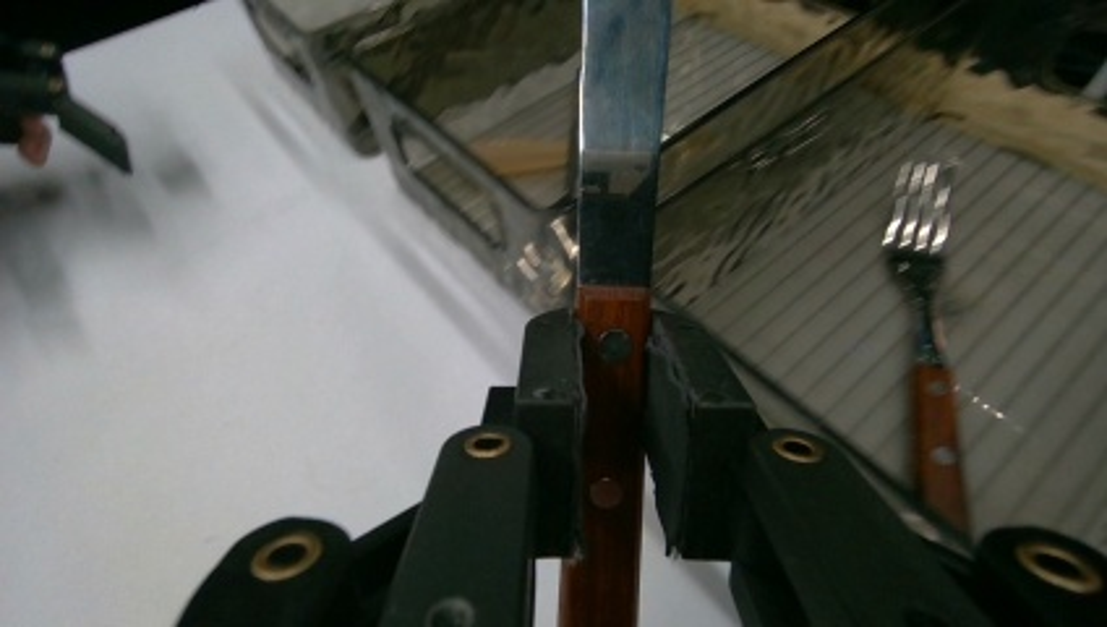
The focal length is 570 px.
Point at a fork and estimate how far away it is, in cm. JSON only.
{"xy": [917, 233], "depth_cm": 25.8}
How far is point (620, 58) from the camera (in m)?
0.087
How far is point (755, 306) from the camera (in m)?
0.244
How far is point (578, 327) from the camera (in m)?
0.094
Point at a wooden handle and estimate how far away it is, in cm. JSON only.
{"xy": [938, 476], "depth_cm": 18.5}
